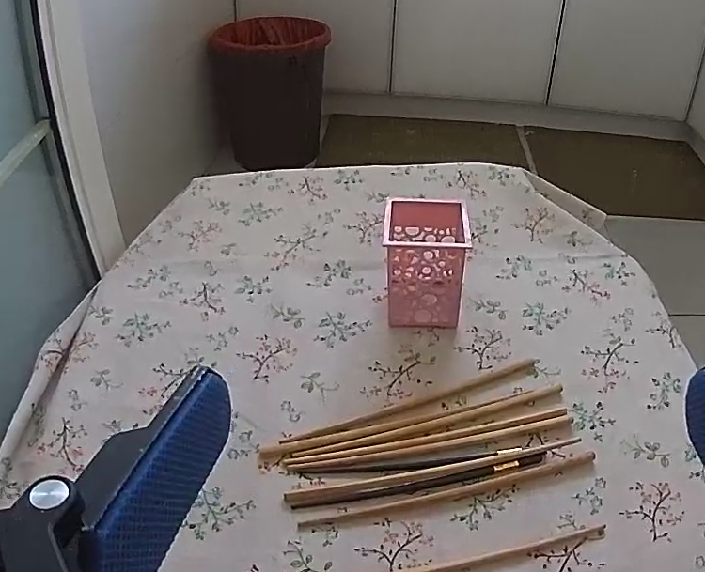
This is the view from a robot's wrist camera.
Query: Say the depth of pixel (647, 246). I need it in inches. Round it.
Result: 42 inches
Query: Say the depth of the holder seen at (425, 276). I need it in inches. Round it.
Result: 20 inches
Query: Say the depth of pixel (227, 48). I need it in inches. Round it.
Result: 43 inches
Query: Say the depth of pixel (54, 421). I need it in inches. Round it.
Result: 18 inches
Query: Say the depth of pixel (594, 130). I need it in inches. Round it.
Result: 56 inches
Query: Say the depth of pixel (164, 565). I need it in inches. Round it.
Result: 15 inches
